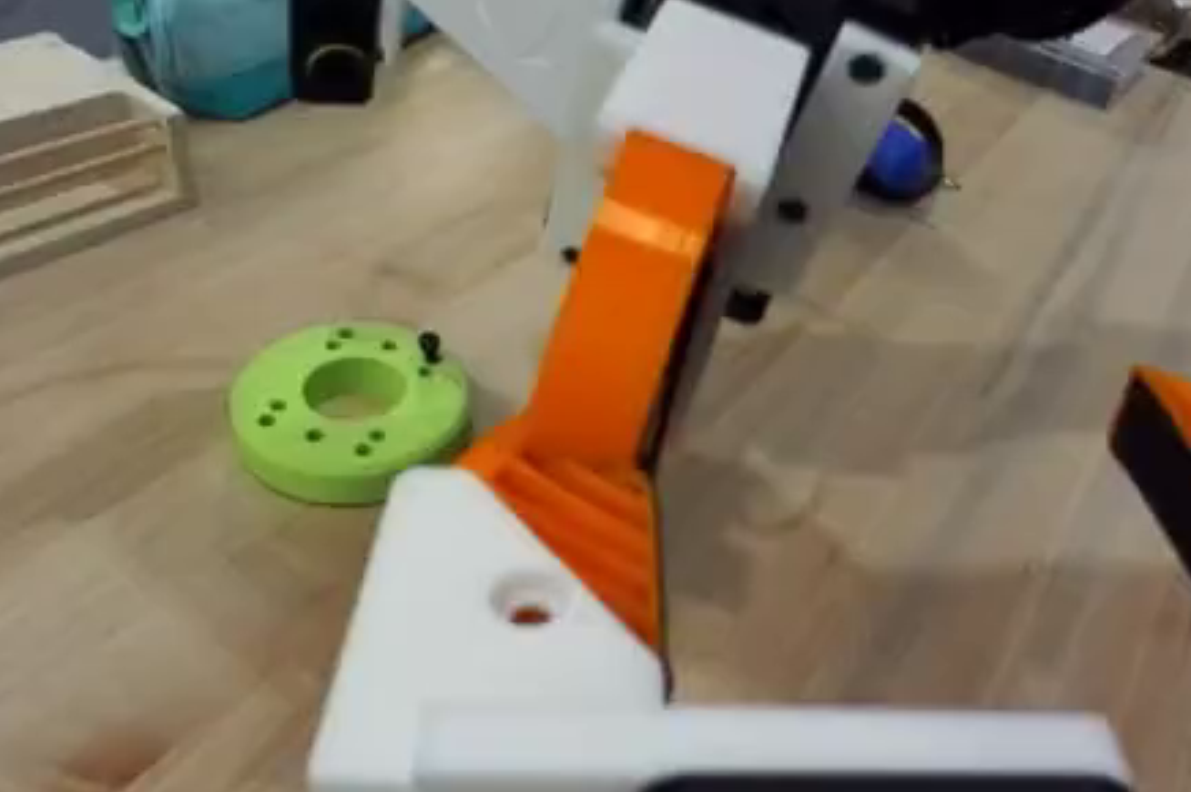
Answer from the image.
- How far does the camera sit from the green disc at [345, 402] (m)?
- approx. 0.396 meters
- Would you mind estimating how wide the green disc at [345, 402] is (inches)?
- approx. 3.3 inches
